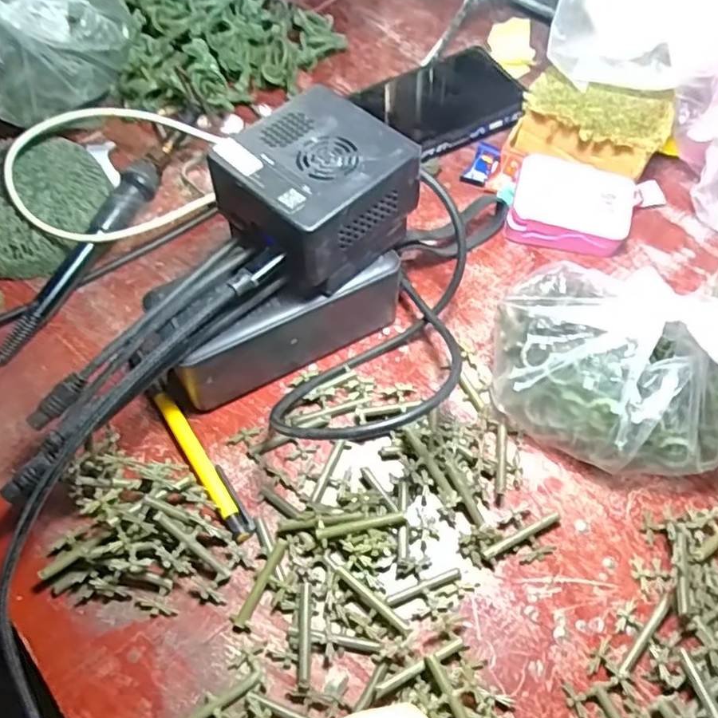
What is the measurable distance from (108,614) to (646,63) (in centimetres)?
44.4

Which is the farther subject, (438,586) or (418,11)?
(418,11)

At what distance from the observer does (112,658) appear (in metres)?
0.270

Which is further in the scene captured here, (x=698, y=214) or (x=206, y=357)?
(x=698, y=214)

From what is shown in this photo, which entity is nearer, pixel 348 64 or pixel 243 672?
pixel 243 672

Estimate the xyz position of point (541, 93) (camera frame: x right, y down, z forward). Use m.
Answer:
(0.119, -0.170, 0.423)

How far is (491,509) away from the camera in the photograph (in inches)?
12.07

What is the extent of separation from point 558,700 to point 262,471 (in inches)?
7.06

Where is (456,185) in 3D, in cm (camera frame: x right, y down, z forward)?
(6.7, -11.7, 43.9)

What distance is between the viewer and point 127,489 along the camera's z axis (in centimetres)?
28.9

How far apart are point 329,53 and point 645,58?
0.238 metres

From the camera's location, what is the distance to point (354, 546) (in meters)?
0.287

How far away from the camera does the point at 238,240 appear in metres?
0.332

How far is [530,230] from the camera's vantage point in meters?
0.395

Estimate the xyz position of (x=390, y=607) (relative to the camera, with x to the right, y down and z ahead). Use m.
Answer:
(0.015, 0.116, 0.274)

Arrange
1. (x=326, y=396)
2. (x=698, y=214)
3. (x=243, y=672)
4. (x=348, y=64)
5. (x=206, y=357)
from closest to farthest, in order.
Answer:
1. (x=243, y=672)
2. (x=206, y=357)
3. (x=326, y=396)
4. (x=698, y=214)
5. (x=348, y=64)

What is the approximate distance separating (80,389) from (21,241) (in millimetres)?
144

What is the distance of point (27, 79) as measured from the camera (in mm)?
423

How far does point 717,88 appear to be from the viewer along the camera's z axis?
37.2 cm

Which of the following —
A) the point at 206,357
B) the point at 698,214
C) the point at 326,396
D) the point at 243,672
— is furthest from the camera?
the point at 698,214

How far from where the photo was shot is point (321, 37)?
1.648 feet

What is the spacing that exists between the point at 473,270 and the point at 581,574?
19.6 cm

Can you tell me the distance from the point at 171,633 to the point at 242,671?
0.130 feet
